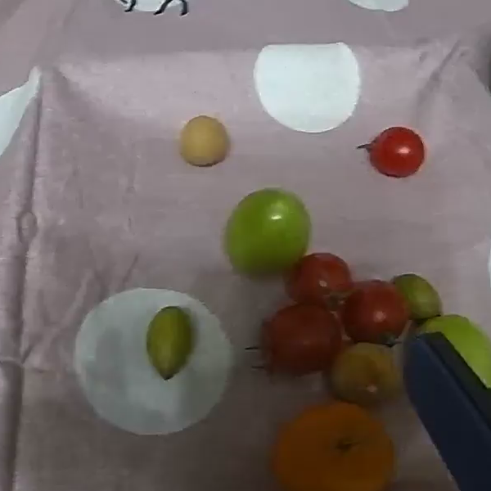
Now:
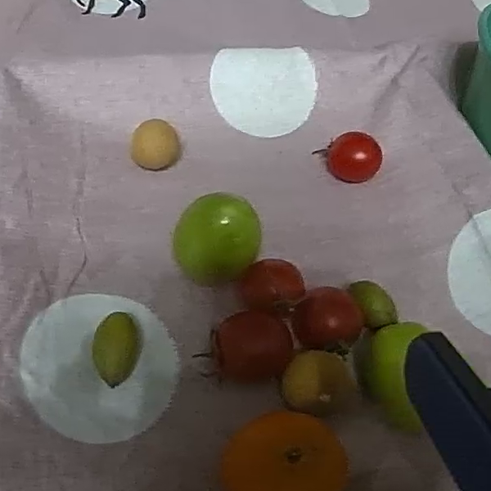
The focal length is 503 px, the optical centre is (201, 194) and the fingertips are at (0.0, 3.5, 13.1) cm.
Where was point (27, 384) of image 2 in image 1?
[82, 377]
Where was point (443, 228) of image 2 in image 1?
[486, 222]
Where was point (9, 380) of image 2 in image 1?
[64, 374]
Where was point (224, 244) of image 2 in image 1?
[275, 239]
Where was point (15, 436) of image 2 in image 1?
[71, 428]
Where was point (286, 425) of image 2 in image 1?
[334, 416]
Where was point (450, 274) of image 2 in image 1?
out of view
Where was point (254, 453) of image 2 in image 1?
[303, 443]
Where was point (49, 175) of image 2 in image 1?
[99, 173]
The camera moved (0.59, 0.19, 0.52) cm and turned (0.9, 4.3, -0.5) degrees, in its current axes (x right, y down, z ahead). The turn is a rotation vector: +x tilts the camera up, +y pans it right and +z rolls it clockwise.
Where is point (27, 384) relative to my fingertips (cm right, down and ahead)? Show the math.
In image 1: (82, 377)
Lens distortion: too large to triangulate
Estimated depth ≈ 18.2 cm
Right of the camera ≈ -6.9 cm
Down from the camera ≈ 7.6 cm
Offset = (right, down, depth) − fingertips = (-6.9, 7.6, 18.2) − (0.0, 3.5, 13.1) = (-6.9, 4.1, 5.1) cm
If I closed now, would that point be between the fingertips? no
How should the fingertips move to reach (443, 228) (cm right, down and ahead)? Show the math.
In image 1: (486, 222)
Lens distortion: too large to triangulate
Estimated depth ≈ 24.1 cm
Right of the camera ≈ 12.7 cm
Down from the camera ≈ 1.8 cm
Offset = (right, down, depth) − fingertips = (12.7, 1.8, 24.1) − (0.0, 3.5, 13.1) = (12.7, -1.7, 11.0) cm
If I closed now, would that point be between the fingertips? no
